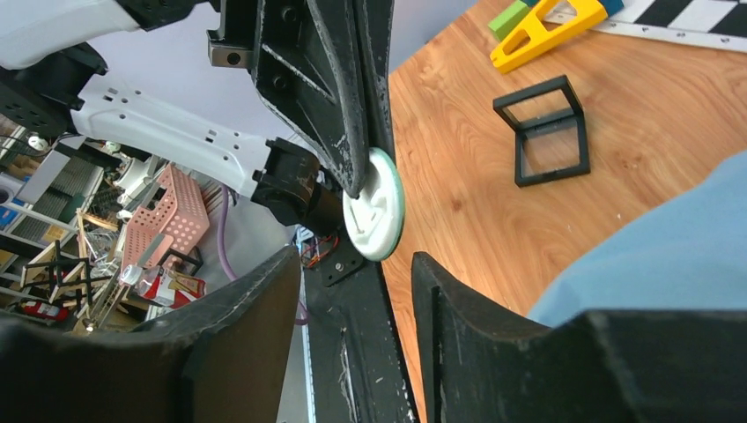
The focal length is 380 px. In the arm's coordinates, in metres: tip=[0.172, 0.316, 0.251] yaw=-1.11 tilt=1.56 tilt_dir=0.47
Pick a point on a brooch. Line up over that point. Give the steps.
Brooch: pixel (374, 211)
Where the gripper would land: (541, 382)
Gap right in the image ≈ 0.019 m (measured in the arm's xy plane; from this camera angle, the point appears left of the landing spot)
Gap up in the image ≈ 0.005 m
Image right, in the arm's axes = (cos(yaw), sin(yaw)) = (cos(-1.11), sin(-1.11)) = (0.445, -0.896)
Image up, in the arm's axes = (-sin(yaw), cos(yaw)) = (0.896, 0.445)
Move = gap right × image right + gap up × image up = 0.019 × (0.445, -0.896) + 0.005 × (0.896, 0.445) = (0.013, -0.015) m
Goal = tip + move = (0.172, 0.316) + (0.013, -0.015) = (0.185, 0.301) m
Distance to move = √(0.013² + (-0.015)²) = 0.01985 m
Lined up before the move (within 0.02 m)? 0.01985 < 0.02, so yes
